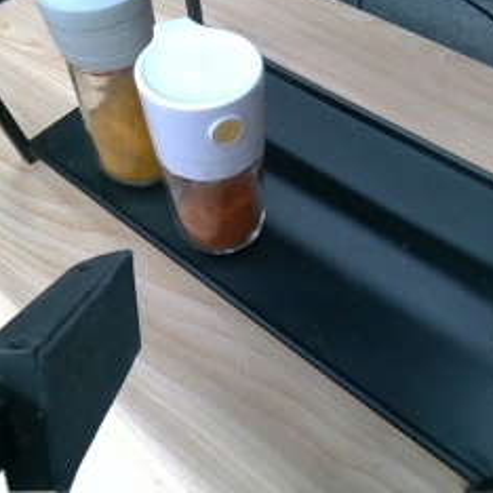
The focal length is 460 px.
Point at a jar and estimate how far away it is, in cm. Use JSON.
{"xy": [199, 64], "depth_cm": 21.1}
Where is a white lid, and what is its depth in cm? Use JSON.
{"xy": [100, 17], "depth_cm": 22.2}
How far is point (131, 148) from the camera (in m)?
0.299
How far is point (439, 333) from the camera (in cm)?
27.9
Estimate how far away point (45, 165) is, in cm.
36.4
